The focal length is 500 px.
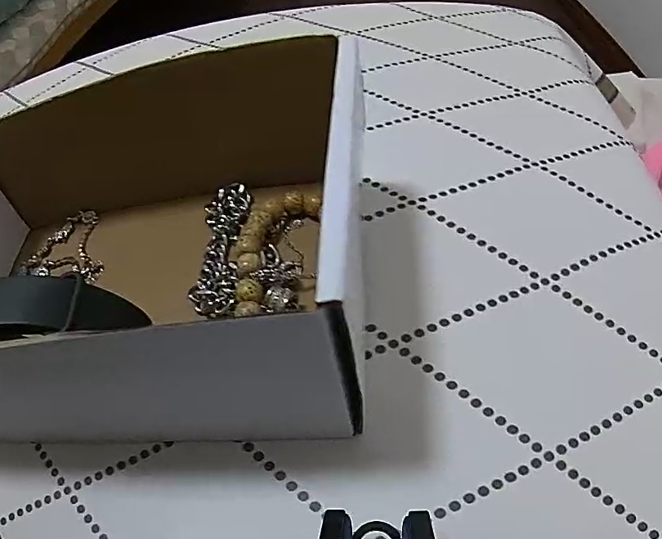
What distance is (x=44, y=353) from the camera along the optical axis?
0.104 metres

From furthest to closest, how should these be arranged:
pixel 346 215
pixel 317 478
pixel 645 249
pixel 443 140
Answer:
1. pixel 443 140
2. pixel 645 249
3. pixel 317 478
4. pixel 346 215

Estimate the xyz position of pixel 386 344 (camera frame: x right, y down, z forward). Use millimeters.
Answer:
(18, 25, 166)

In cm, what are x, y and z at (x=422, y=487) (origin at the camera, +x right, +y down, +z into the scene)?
(2.6, 6.2, 13.4)

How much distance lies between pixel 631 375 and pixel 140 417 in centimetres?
15.9

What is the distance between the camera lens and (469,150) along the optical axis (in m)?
0.224

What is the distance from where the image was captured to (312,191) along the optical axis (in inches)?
8.38

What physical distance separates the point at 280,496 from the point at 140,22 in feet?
6.156

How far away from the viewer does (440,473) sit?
5.36 inches

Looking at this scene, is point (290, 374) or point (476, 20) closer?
point (290, 374)

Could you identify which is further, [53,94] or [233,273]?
[53,94]

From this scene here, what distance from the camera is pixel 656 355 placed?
150mm

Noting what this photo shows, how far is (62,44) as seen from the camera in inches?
26.78

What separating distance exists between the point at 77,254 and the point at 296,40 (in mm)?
133

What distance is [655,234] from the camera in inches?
7.24

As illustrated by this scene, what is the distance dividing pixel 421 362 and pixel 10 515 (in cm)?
16.1

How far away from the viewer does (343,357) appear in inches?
4.26
